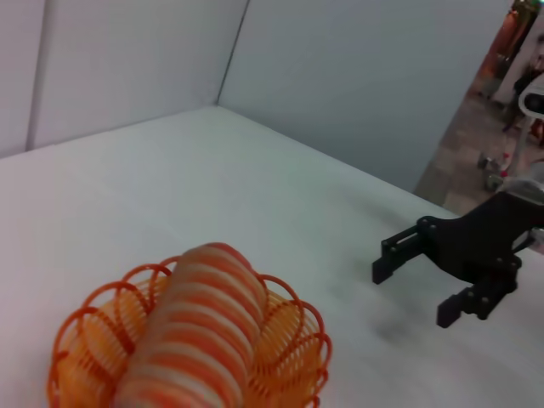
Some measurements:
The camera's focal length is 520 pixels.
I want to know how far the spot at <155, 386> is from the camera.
About 23.7 centimeters.
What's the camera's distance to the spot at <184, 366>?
24.8 centimeters or so.
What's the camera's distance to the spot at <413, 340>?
Close to 43.7 centimeters.
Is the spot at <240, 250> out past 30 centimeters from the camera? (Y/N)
Y
